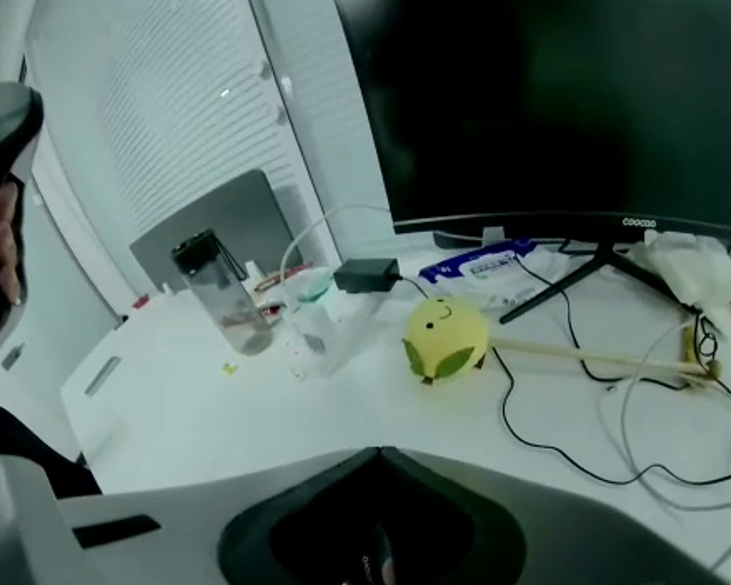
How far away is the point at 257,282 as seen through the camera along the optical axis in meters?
0.64

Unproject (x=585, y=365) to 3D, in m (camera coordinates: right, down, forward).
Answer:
(0.228, 0.070, 0.199)

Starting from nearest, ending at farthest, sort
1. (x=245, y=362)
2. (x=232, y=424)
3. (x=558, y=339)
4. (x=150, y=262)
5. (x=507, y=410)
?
1. (x=507, y=410)
2. (x=558, y=339)
3. (x=232, y=424)
4. (x=245, y=362)
5. (x=150, y=262)

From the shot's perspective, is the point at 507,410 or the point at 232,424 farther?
the point at 232,424

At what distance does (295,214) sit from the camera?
1.863 feet

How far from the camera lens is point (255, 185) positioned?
50.7 cm

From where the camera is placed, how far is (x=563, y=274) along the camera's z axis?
0.29 meters

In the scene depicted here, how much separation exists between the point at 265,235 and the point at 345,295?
1.022 feet

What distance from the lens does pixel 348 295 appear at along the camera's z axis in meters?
0.39

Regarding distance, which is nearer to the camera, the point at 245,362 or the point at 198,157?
the point at 245,362

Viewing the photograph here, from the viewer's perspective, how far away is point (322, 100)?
415 mm

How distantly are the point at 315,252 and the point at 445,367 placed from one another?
0.46m

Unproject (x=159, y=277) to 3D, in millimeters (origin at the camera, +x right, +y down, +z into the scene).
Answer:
(-832, -81, 867)

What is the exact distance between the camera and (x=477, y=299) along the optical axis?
0.30 metres

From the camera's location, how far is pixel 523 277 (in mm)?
303

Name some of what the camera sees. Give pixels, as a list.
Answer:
- mouse [370, 565]

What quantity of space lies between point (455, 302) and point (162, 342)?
2.374 feet

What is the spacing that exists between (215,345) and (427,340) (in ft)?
1.41
